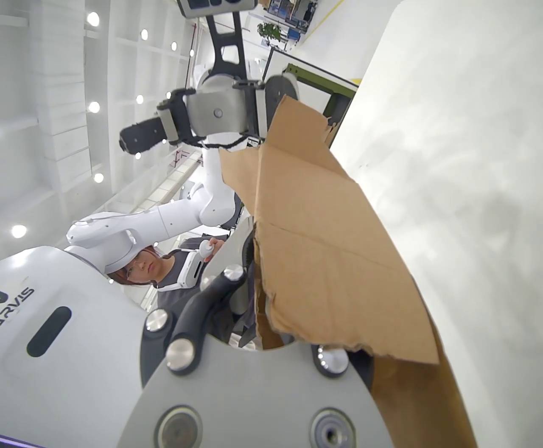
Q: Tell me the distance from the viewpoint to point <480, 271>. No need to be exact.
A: 0.18 m
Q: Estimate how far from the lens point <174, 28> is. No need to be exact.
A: 4.89 m
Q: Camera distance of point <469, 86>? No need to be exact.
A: 0.23 m
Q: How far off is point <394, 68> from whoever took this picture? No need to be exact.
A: 0.38 m
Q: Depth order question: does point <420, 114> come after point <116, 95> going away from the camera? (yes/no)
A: no
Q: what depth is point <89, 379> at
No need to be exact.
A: 0.24 m
